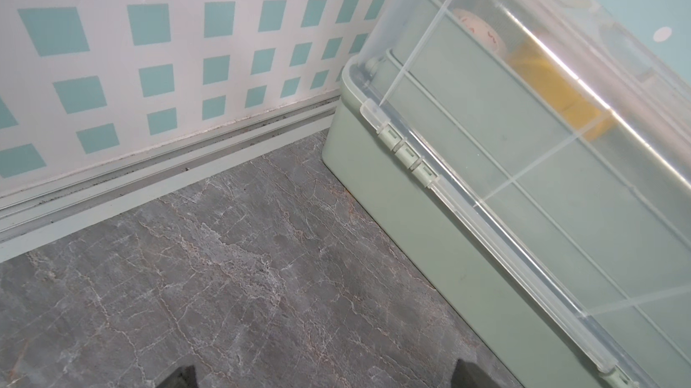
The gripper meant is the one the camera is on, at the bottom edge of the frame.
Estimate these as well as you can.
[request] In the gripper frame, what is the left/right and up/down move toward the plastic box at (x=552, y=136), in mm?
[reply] You'd move 139 millimetres to the right and 56 millimetres up.
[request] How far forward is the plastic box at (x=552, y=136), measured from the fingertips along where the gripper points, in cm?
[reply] Still 11.3 centimetres.
